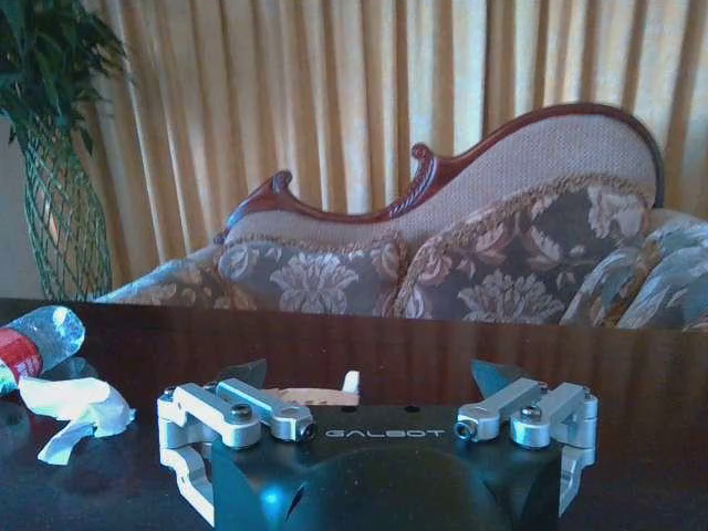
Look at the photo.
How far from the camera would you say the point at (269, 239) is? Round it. 1.6 meters
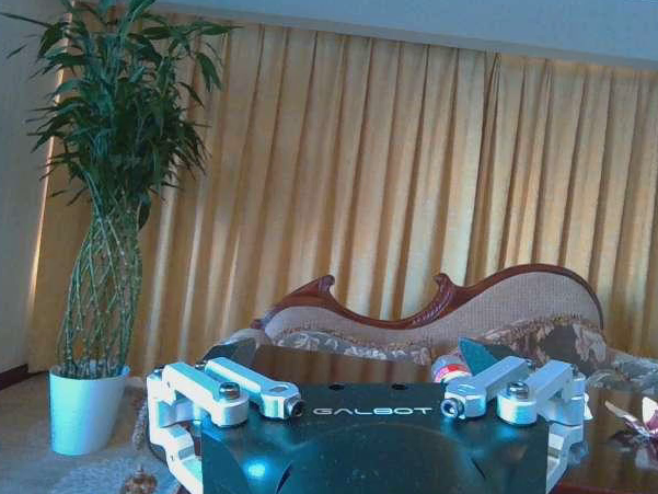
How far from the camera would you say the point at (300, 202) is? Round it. 2.7 meters
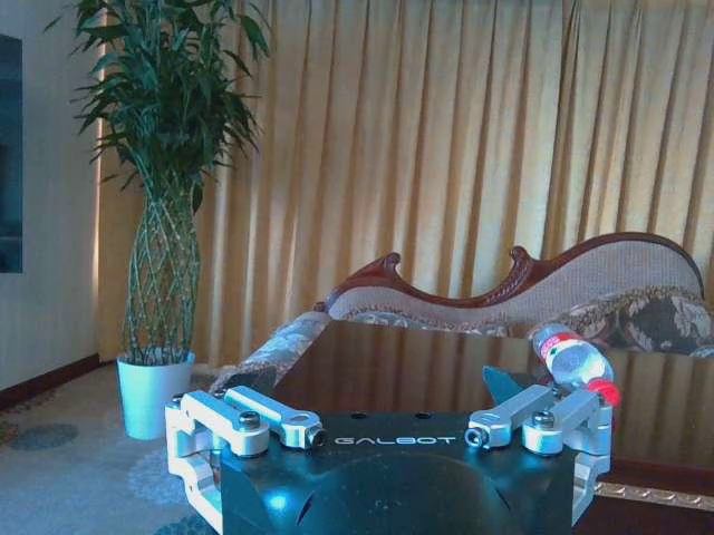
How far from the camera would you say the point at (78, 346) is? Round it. 2.6 meters
